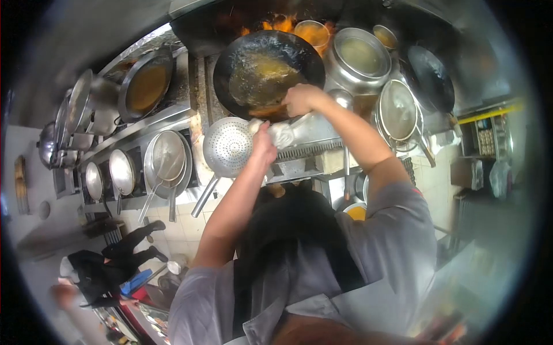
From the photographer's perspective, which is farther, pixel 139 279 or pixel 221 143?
pixel 139 279

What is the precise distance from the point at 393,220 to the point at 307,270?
0.134m

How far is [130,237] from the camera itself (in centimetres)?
144.4

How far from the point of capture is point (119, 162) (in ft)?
2.461

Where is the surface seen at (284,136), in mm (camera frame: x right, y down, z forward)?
(47, -83, 525)

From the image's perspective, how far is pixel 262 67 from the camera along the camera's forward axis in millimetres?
690

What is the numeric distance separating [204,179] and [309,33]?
2.671 feet

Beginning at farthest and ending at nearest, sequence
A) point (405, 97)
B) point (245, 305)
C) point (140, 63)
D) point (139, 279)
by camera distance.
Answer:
point (139, 279)
point (140, 63)
point (405, 97)
point (245, 305)

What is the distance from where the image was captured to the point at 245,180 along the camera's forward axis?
444 millimetres

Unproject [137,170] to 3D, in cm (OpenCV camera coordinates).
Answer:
(-77.8, 3.4, 83.5)

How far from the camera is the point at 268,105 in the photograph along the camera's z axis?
646 millimetres

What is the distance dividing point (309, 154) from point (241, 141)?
12.26 inches

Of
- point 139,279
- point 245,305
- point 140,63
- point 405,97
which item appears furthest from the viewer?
point 139,279

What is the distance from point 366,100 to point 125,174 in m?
1.379

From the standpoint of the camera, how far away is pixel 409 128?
55.8 centimetres

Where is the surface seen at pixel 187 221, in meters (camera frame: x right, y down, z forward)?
(-0.768, 0.534, 1.482)

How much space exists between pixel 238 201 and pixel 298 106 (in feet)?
0.923

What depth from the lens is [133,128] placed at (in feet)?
2.465

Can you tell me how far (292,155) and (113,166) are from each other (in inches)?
40.88

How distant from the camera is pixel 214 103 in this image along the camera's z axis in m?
0.808

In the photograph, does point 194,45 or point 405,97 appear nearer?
point 405,97

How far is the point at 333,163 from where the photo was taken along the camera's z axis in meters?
0.717

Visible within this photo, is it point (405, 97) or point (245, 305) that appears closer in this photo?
point (245, 305)
